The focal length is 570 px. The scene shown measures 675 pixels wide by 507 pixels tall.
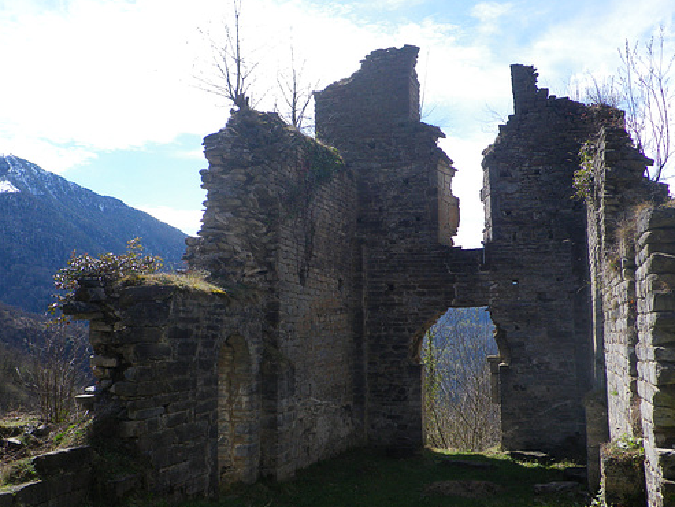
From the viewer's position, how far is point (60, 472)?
20.8ft

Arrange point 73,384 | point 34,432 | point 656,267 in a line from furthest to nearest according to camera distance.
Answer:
point 73,384 → point 34,432 → point 656,267

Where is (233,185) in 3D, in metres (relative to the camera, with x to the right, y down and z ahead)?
(-1.81, -1.18, 10.26)

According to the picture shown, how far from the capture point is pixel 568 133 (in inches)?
525

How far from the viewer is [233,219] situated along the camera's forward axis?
32.8 feet

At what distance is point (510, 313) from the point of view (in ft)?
43.1

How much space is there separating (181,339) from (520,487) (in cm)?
643

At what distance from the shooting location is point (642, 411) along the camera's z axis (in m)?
5.72

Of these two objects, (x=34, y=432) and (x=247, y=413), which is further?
(x=247, y=413)

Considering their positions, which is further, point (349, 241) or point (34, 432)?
point (349, 241)

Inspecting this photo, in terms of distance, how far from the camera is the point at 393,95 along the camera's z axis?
14.7 meters

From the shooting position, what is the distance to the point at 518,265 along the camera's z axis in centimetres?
1320

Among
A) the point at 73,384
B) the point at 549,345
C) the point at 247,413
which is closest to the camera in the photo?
the point at 247,413

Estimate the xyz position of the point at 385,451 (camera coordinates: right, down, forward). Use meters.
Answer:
(1.12, 4.60, 13.15)

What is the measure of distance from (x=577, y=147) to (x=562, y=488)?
25.5 ft

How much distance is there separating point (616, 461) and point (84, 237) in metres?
54.9

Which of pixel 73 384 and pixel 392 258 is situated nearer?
pixel 392 258

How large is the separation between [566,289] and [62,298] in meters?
10.1

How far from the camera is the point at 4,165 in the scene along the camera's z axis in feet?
202

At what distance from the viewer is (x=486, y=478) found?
10.6 m

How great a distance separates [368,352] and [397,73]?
279 inches

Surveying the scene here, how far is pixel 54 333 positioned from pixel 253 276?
11.2m

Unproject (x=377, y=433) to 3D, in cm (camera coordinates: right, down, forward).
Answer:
(96, 431, 1358)
